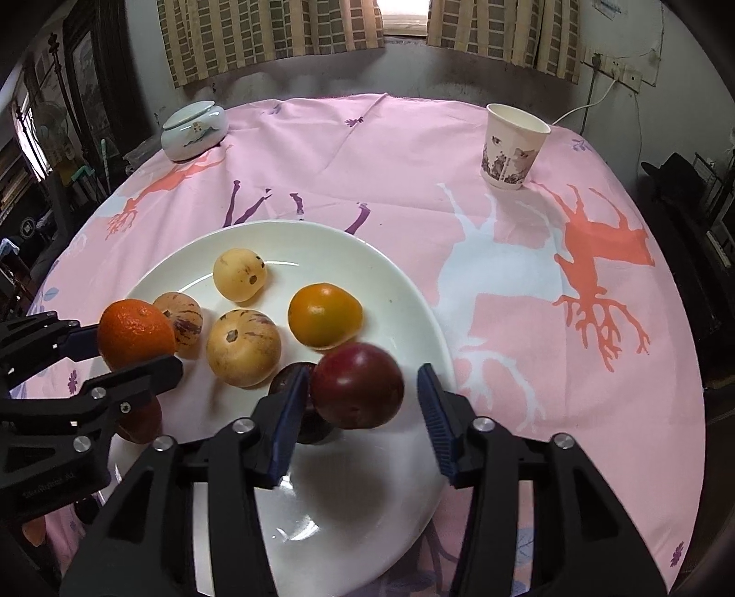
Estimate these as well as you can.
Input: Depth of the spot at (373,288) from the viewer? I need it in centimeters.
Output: 17.5
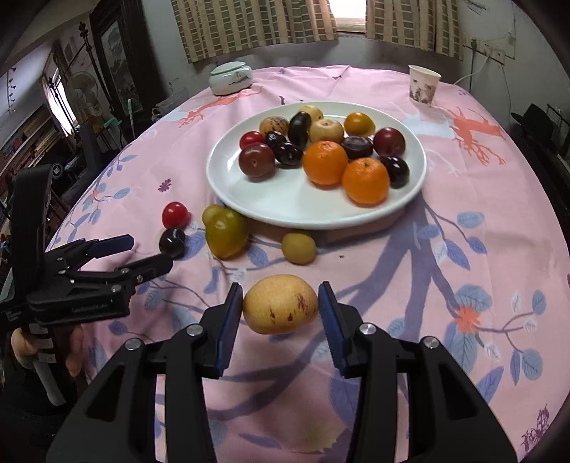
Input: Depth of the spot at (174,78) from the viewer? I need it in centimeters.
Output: 119.5
